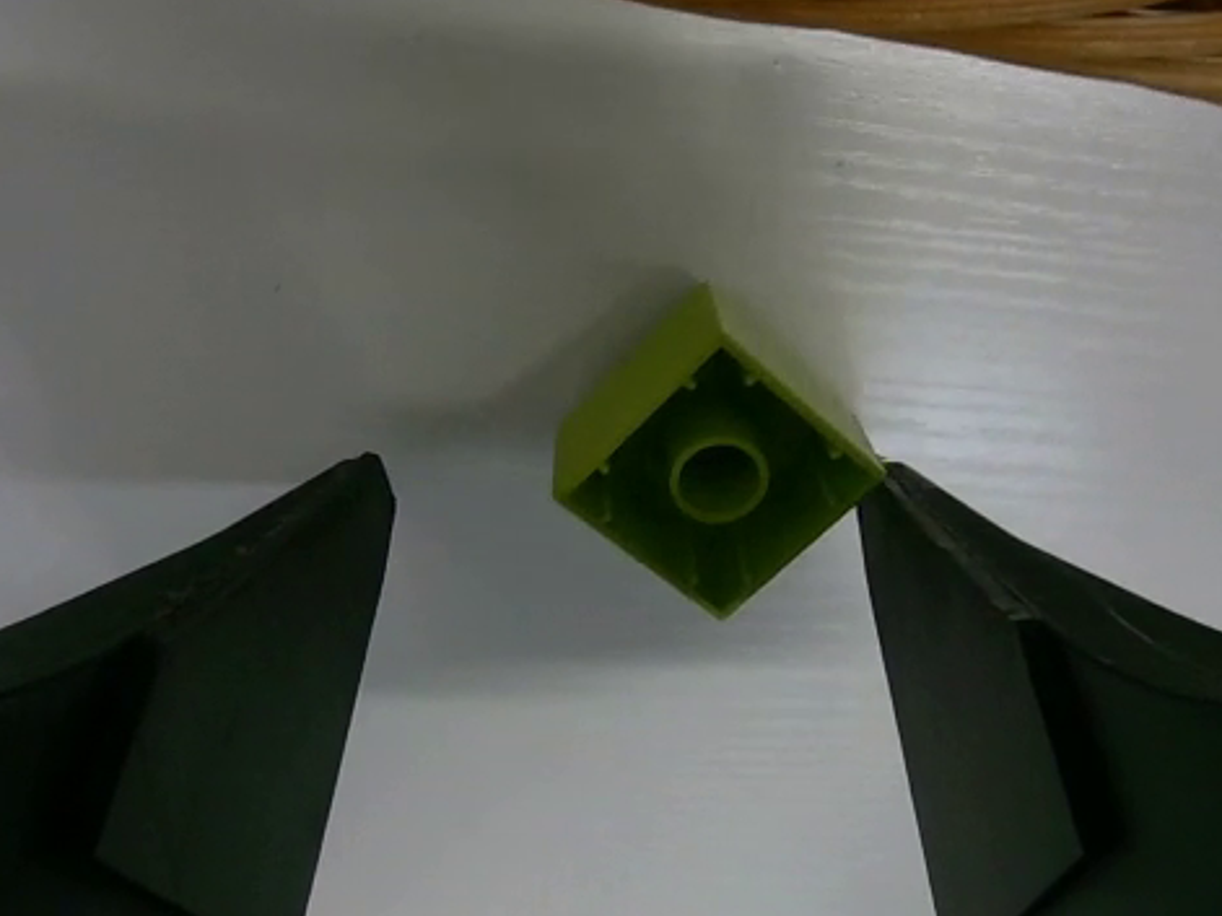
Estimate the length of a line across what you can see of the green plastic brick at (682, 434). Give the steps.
Actual span ~ 3.5 cm
Edges: (617, 369), (798, 551)
Span in pixels = sqrt((798 - 617)**2 + (551 - 369)**2) = 257 px
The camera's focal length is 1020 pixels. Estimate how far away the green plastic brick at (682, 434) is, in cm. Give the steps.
Depth = focal length * actual span / span in pixels = 1020 * 3.5 / 257 = 13.9 cm
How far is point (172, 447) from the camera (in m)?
0.149
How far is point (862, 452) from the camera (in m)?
0.130
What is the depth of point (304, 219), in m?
0.136
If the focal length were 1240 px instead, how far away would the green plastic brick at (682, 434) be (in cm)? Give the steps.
Depth = focal length * actual span / span in pixels = 1240 * 3.5 / 257 = 16.9 cm
